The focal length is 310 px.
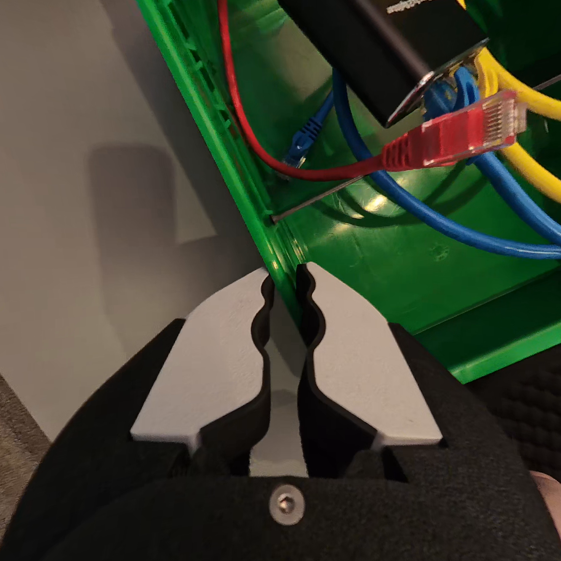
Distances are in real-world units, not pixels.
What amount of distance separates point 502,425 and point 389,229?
0.605 ft

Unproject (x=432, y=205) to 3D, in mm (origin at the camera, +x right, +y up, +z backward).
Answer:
(104, 51, -206)

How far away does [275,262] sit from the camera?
0.412 feet

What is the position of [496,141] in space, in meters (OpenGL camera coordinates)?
(0.063, 0.040, -0.088)

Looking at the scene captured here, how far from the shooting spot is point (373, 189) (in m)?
0.206

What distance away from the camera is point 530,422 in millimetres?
236

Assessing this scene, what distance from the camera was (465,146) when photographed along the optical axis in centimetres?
9.2

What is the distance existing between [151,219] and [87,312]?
0.085m

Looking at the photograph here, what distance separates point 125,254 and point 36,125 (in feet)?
0.300

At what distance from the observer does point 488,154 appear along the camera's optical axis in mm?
114

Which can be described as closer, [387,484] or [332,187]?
[387,484]

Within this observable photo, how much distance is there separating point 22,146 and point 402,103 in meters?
0.227

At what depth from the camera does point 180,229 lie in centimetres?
21.6

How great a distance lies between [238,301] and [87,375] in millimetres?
203

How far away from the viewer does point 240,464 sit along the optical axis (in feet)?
0.827

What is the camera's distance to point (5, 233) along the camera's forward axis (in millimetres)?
214

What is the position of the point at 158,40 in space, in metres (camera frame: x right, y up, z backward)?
(-0.041, 0.080, -0.107)

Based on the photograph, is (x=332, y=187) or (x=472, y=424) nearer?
(x=472, y=424)

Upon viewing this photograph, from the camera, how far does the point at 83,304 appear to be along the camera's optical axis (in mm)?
227

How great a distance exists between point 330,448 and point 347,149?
6.96 inches
